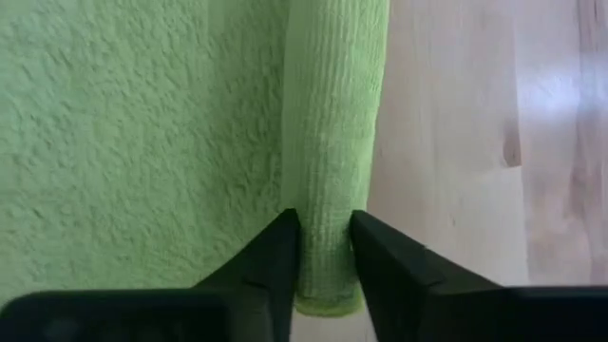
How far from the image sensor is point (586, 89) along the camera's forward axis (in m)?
0.144

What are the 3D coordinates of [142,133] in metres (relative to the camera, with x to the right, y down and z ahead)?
(-0.060, -0.014, 0.114)

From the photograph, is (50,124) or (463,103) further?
(463,103)

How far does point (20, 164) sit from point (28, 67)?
3.4cm

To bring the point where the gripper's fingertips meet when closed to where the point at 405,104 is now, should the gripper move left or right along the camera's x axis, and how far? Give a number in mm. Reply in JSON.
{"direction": "right", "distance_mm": 32}

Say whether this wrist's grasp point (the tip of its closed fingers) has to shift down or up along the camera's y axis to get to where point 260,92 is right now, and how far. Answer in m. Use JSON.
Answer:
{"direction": "up", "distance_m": 0.049}

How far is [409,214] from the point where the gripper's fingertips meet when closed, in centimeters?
4.3

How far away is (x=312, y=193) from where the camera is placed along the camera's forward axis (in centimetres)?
9.7

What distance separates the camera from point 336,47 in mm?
95

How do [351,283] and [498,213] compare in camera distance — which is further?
[498,213]

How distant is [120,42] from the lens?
111mm

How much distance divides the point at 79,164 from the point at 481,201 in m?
0.166

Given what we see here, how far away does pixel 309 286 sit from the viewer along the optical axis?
0.098 meters

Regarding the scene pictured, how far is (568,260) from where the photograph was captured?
0.491 ft

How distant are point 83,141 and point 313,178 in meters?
0.086

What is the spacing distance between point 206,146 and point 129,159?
2.8cm

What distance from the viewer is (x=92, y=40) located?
109 mm

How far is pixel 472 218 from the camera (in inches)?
5.47

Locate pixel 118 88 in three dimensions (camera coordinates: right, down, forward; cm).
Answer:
(-6.8, -3.0, 11.2)

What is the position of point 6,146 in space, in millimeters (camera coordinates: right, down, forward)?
(-105, -9, 108)

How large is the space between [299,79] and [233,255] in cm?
7.3

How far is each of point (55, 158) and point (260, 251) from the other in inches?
3.61

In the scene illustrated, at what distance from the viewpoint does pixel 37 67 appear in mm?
107

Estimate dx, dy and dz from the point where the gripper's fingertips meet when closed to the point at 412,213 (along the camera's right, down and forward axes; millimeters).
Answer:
(37, -1, 25)
